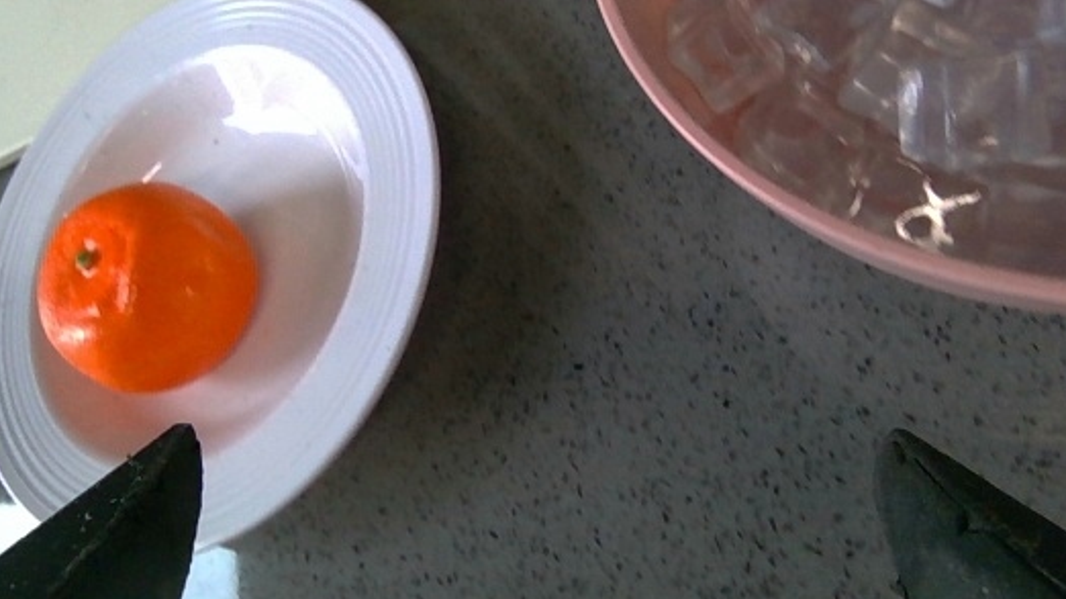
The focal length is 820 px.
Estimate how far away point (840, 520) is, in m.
0.199
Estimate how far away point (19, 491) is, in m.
0.284
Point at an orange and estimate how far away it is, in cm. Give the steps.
Location: (148, 281)
Edges: (98, 382), (192, 193)
Size in pixels = sqrt((192 - 98)^2 + (382 - 193)^2) = 211 px
True size ≈ 6.9 cm
Distance = focal length * true size / size in pixels = 820 * 6.9 / 211 = 26.8 cm
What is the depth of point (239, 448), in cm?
24.8
